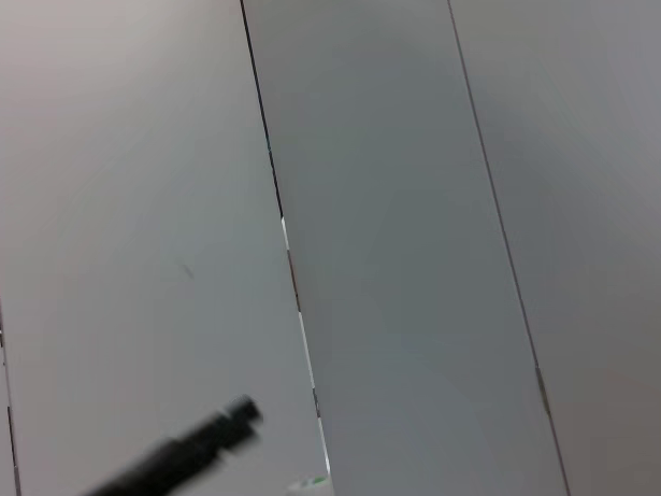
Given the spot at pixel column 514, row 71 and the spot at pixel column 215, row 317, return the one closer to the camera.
The spot at pixel column 514, row 71
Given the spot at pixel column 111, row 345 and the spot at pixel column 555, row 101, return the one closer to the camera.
The spot at pixel column 555, row 101
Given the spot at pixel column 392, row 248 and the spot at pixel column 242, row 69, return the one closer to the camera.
The spot at pixel column 392, row 248
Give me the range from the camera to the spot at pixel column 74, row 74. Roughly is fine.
90 cm
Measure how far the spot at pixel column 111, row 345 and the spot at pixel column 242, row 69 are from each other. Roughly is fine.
47 cm
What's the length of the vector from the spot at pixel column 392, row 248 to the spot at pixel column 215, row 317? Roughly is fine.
28 cm
